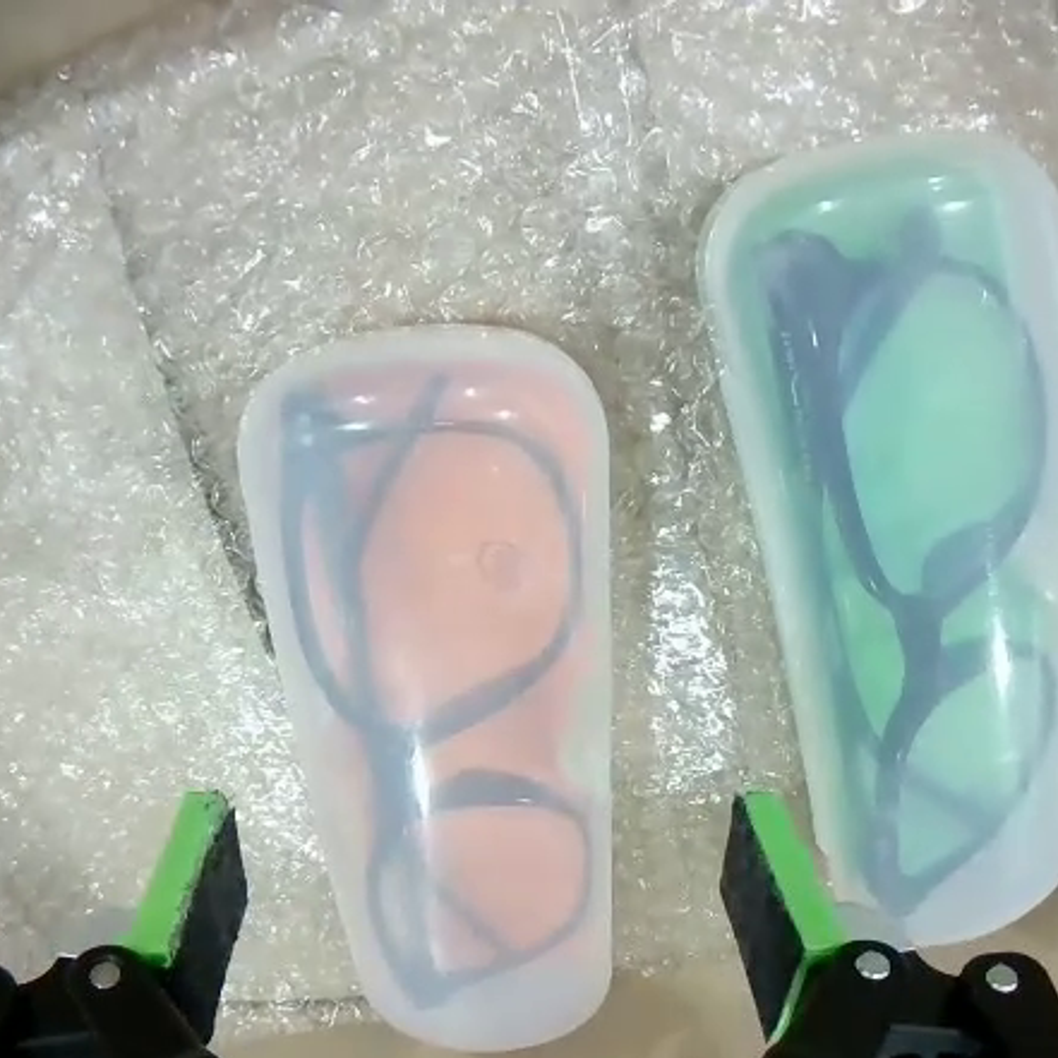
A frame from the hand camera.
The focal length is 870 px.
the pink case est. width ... 66 mm.
